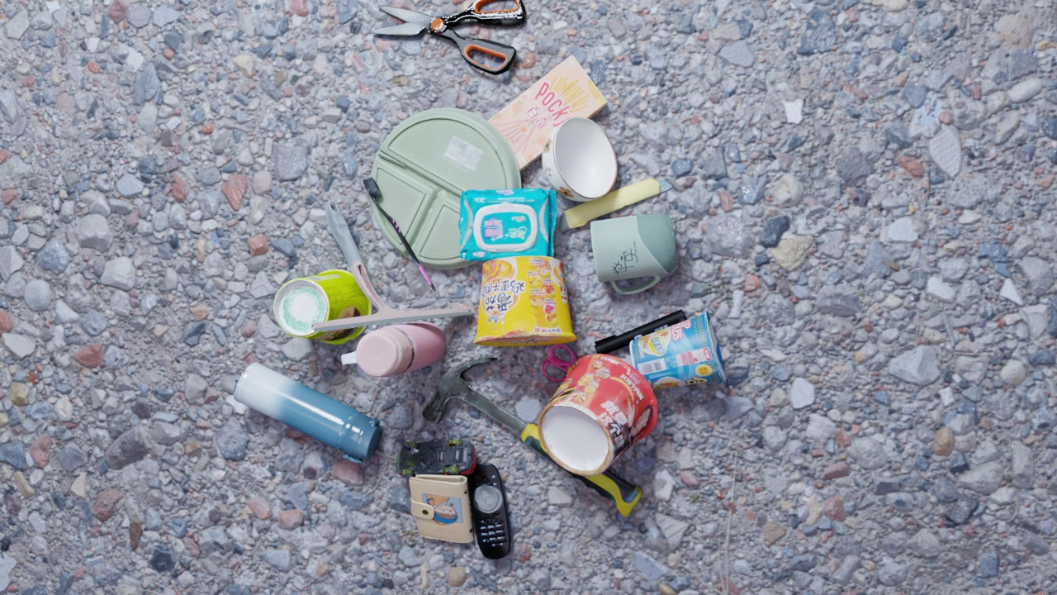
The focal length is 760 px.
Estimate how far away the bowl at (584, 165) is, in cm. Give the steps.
Edges: (580, 117), (580, 202)
Real size parallel to the image plane ~ 11.6 cm
Apparent size = 202 - 117 = 85 px
Depth = focal length * real size / apparent size = 760 * 11.6 / 85 = 103.7 cm
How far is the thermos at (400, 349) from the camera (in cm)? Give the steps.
Edges: (341, 360), (445, 339)
Real size parallel to the image plane ~ 14.2 cm
Apparent size = sqrt((445 - 341)**2 + (360 - 339)**2) = 106 px
Depth = focal length * real size / apparent size = 760 * 14.2 / 106 = 101.8 cm
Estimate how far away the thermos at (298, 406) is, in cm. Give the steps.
Edges: (239, 376), (378, 445)
Real size parallel to the image plane ~ 22.6 cm
Apparent size = sqrt((378 - 239)**2 + (445 - 376)**2) = 155 px
Depth = focal length * real size / apparent size = 760 * 22.6 / 155 = 110.8 cm
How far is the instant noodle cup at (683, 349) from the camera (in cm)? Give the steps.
Edges: (633, 366), (716, 336)
Real size parallel to the image plane ~ 11.7 cm
Apparent size = sqrt((716 - 633)**2 + (366 - 336)**2) = 88 px
Depth = focal length * real size / apparent size = 760 * 11.7 / 88 = 101.0 cm
